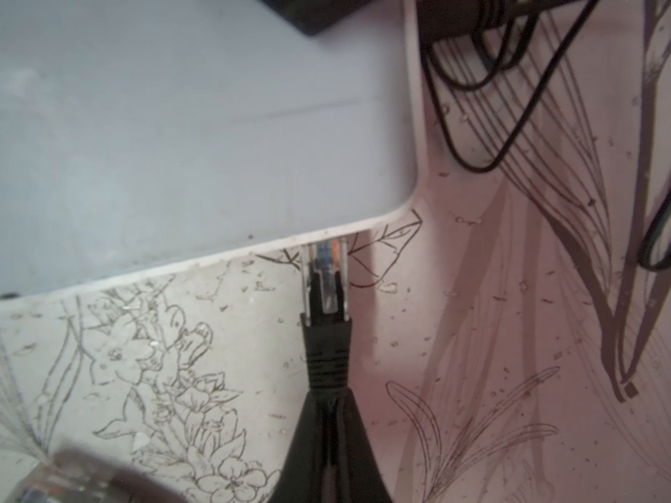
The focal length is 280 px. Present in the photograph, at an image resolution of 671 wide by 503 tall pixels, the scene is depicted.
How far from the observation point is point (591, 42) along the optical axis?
0.088 m

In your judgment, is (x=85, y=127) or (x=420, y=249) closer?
(x=85, y=127)

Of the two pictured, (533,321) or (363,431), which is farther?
(533,321)

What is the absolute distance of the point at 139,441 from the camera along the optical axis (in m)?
0.094

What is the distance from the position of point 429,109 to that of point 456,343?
0.076m

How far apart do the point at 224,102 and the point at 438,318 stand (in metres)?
0.091

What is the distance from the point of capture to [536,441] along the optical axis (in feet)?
0.419

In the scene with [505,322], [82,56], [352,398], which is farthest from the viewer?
[505,322]

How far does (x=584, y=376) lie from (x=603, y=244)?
5.4 centimetres

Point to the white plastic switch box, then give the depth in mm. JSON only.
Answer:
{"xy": [149, 130], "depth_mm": 63}

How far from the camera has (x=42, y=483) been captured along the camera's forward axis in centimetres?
9.1

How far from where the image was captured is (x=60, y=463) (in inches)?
3.57

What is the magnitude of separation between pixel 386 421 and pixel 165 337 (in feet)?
0.273

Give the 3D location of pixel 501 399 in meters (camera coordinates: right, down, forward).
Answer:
(0.066, 0.056, 0.118)

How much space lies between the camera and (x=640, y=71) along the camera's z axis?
0.305ft

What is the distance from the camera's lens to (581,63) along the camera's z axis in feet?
0.291

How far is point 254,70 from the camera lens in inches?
2.60

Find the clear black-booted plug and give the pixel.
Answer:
(326,283)

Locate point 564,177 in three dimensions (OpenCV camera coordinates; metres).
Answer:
(0.077, -0.023, 0.098)
